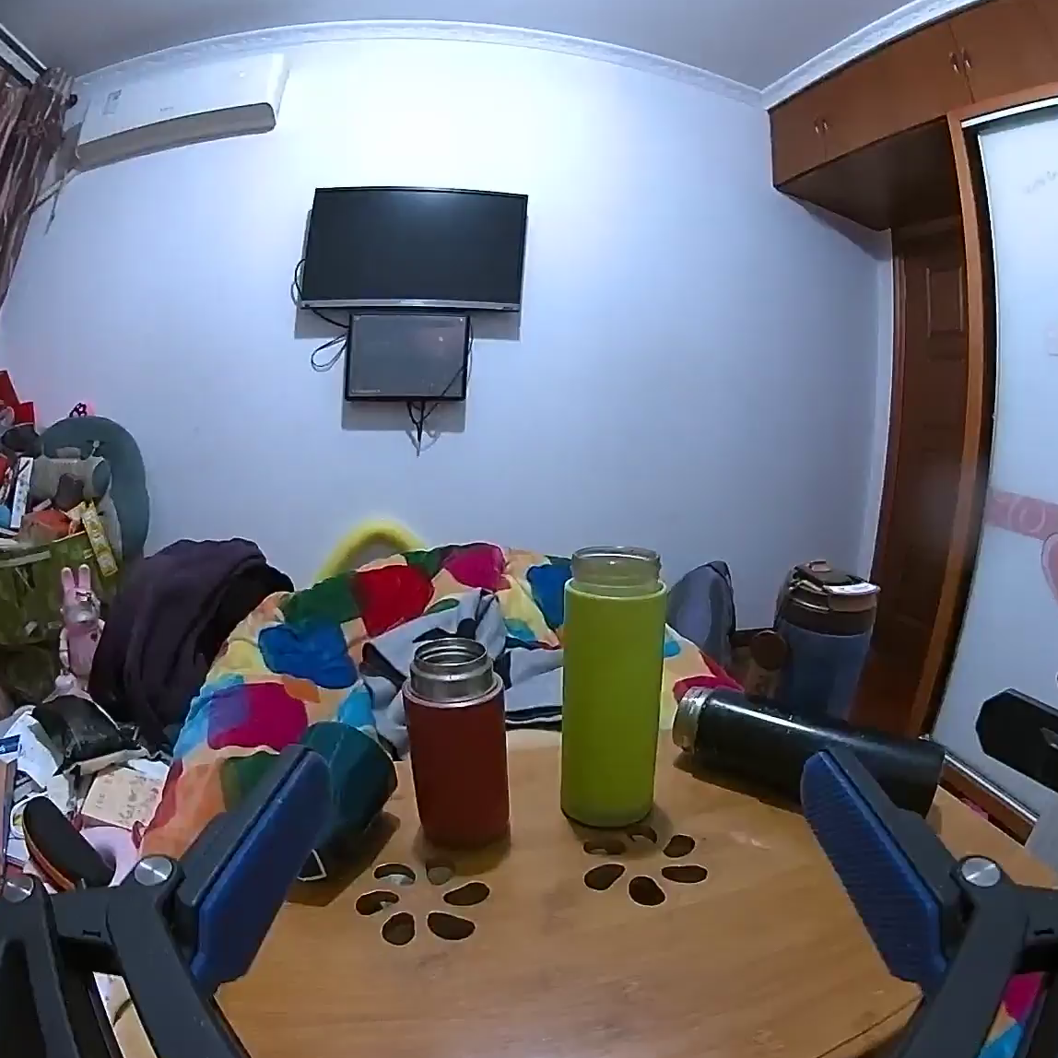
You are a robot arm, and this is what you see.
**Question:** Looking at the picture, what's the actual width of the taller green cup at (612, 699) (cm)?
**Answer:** 6.2 cm

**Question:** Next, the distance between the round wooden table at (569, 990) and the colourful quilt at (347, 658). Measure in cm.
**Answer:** 71.3 cm

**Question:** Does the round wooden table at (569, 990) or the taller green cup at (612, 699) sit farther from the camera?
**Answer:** the taller green cup

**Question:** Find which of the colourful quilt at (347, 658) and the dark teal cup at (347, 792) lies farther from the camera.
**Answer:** the colourful quilt

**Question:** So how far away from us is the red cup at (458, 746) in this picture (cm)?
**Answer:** 31.3 cm

